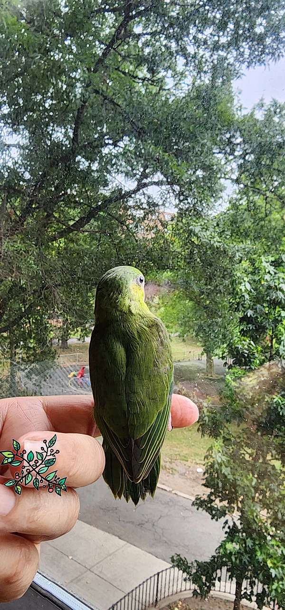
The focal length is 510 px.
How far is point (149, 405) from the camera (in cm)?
25.0
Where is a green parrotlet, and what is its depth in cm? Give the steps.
Pixel: (129, 383)
Edges: (124, 266), (137, 502)
Size in the image = √((137 - 124)² + (502 - 266)²) = 236 px
Real size ≈ 11.7 cm
Depth = focal length × real size / size in the image = 510 × 11.7 / 236 = 25.3 cm
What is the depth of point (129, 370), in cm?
25.3
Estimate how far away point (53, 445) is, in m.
0.232
